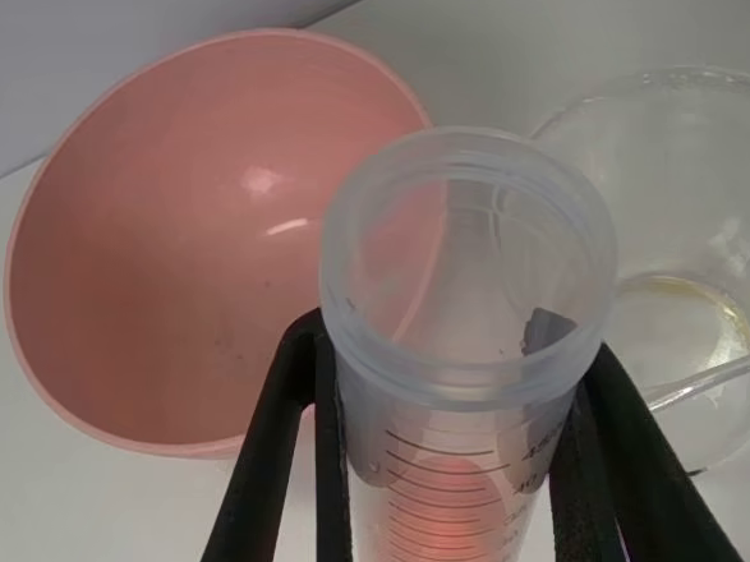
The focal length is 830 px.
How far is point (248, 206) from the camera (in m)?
0.33
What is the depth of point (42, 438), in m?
0.34
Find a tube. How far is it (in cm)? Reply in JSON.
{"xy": [441, 548], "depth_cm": 12.5}
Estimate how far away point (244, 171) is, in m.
0.32
